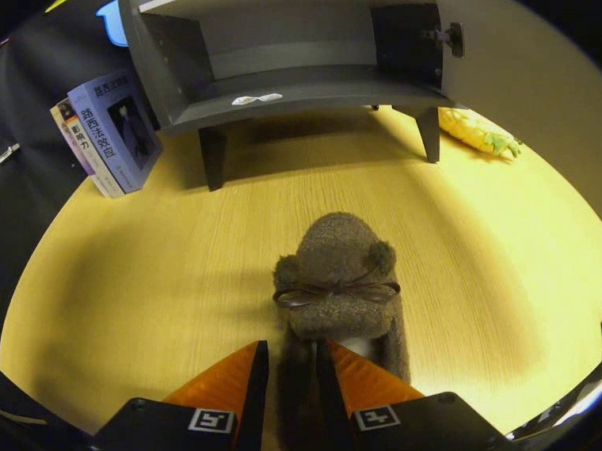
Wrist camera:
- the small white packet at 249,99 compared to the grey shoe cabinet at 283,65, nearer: small white packet
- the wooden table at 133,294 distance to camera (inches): 9.5
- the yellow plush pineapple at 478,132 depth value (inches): 13.3
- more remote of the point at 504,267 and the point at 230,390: point at 504,267
